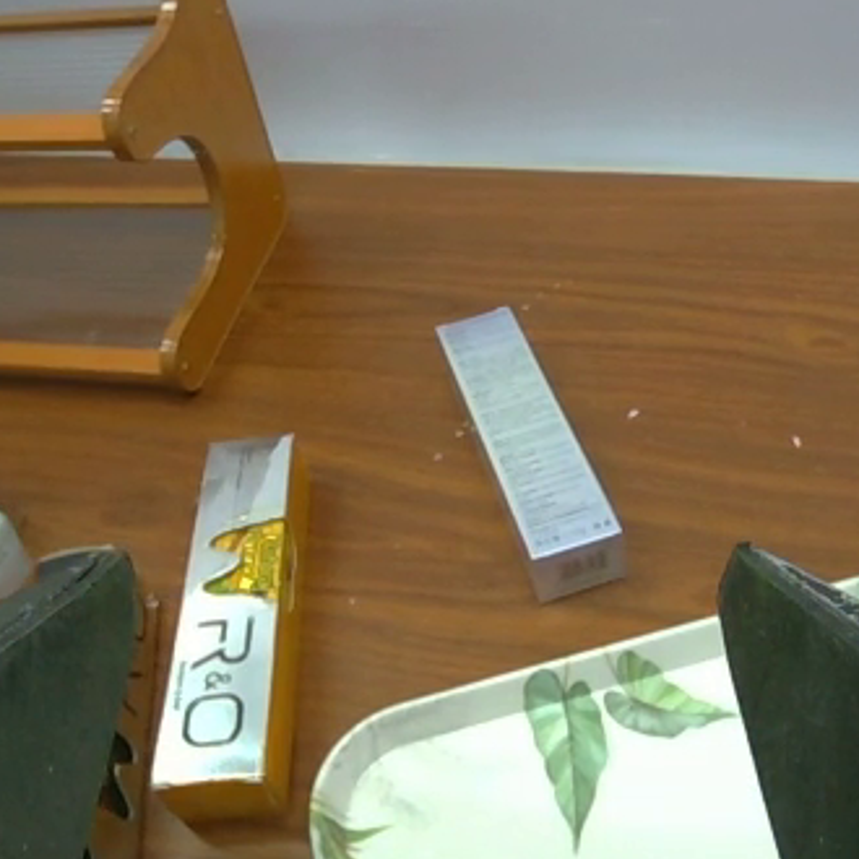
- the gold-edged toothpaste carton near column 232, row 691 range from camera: 17.1 inches
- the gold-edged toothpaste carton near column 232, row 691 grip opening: 2.2 inches
